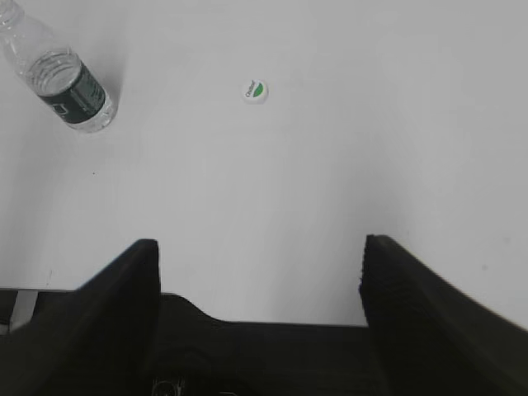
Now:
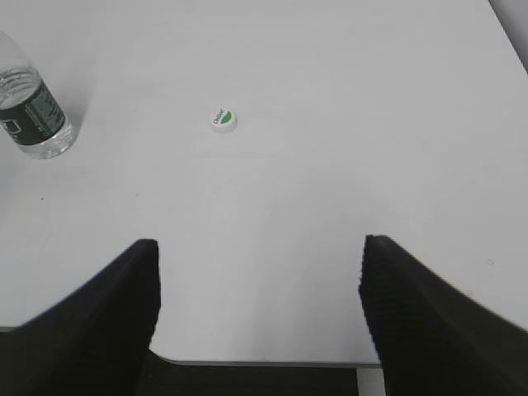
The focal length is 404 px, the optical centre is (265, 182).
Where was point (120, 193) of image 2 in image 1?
[162, 169]
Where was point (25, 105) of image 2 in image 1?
[70, 90]
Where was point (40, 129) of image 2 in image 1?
[85, 109]
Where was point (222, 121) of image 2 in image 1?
[254, 94]
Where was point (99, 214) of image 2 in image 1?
[146, 189]
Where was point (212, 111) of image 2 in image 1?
[244, 84]
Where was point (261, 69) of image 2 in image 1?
[291, 32]
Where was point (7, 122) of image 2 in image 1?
[55, 106]
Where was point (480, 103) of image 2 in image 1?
[515, 73]
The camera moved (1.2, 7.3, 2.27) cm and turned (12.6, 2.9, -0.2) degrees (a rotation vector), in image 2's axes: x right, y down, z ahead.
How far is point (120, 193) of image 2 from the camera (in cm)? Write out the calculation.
Same point in image 1: (162, 169)
Lens distortion: small
Corrected for the turn = (162, 169) rotated by (-12.6, -2.9, 0.2) degrees = (138, 259)
Shift in y = 259 - 193 = 66 px
Pixels from centre = 259 - 182 = 77 px
Depth = (focal length × move down - pixels from centre × move ahead) / shift = (404 × 7.3 - 77 × 2.27) / 66 = (2949.2 - 174.79) / 66 = 2774.41 / 66 = 42.0 cm
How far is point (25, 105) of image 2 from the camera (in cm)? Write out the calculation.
Same point in image 1: (70, 90)
Lens distortion: small
Corrected for the turn = (70, 90) rotated by (-12.6, -2.9, 0.2) degrees = (50, 179)
Shift in y = 179 - 105 = 74 px
Pixels from centre = 179 - 182 = -3 px
Depth = (focal length × move down - pixels from centre × move ahead) / shift = (404 × 7.3 - (-3) × 2.27) / 74 = (2949.2 - (-6.81)) / 74 = 2956.01 / 74 = 39.9 cm
